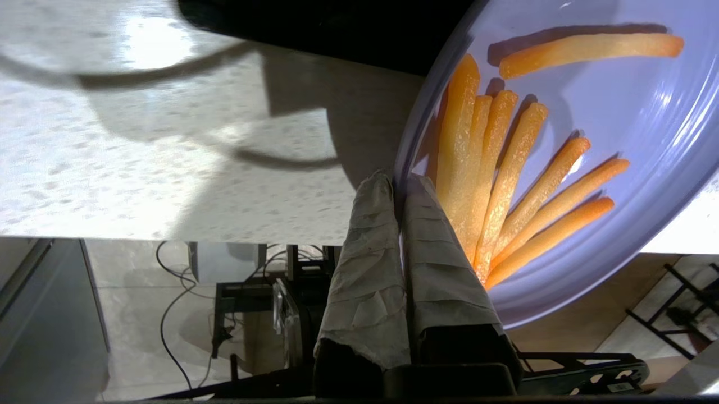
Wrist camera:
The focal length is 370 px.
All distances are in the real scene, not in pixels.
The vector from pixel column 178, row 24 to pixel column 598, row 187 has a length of 219 millimetres.
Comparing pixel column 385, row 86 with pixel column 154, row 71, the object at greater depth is pixel column 385, row 86.
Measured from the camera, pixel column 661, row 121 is 194 millimetres away.
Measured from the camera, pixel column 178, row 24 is 132 millimetres away.
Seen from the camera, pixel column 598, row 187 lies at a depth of 203 millimetres.
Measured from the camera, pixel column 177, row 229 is 182 millimetres away.
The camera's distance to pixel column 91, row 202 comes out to 163 millimetres.
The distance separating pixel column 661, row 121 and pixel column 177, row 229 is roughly 260 millimetres.
